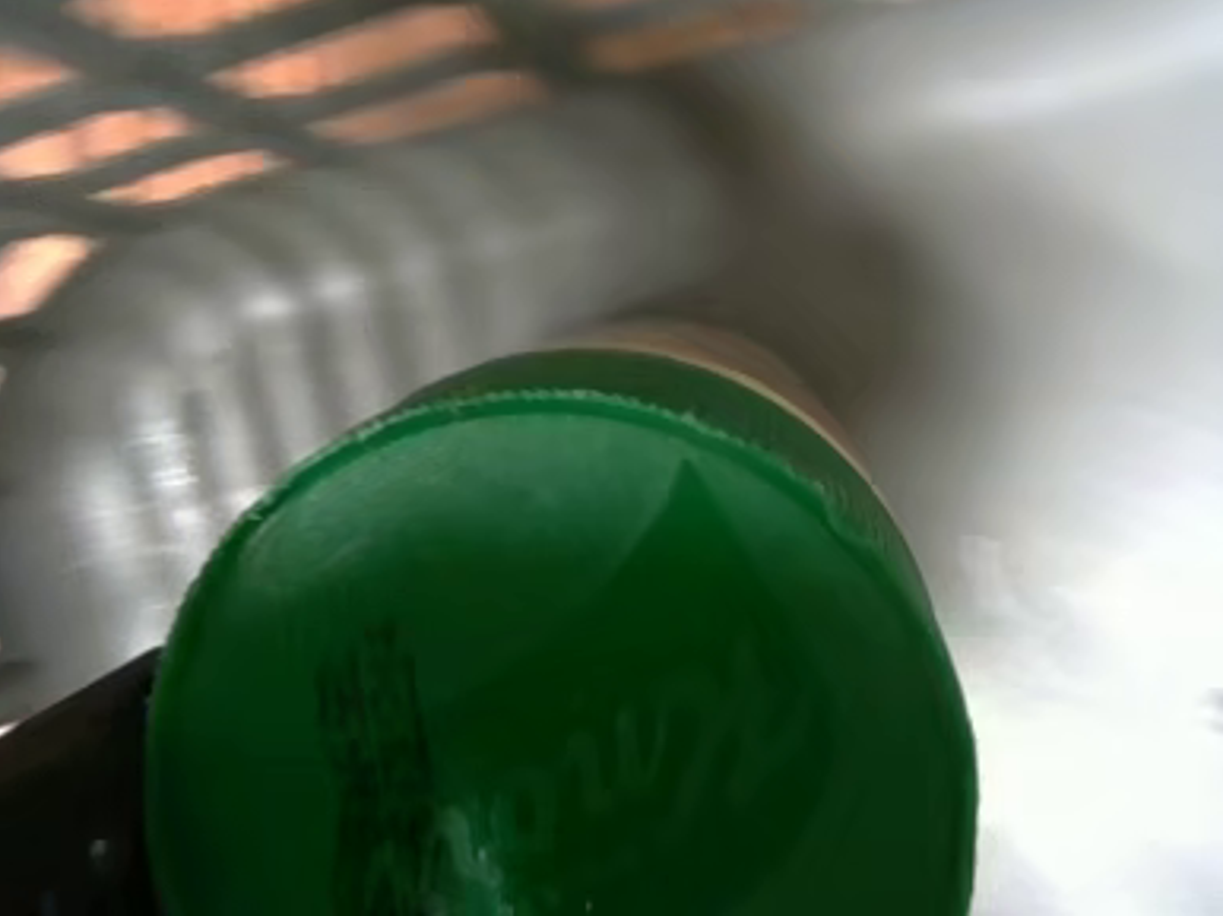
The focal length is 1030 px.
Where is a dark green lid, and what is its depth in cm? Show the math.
Location: (559, 683)
Edge pixels: (172, 633), (936, 633)
Apparent size = 936 - 172 = 764 px
Actual size ~ 5.7 cm
Depth = focal length * actual size / apparent size = 1030 * 5.7 / 764 = 7.7 cm
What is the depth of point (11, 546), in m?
0.16
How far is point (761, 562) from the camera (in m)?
0.07
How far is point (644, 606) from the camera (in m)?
0.07
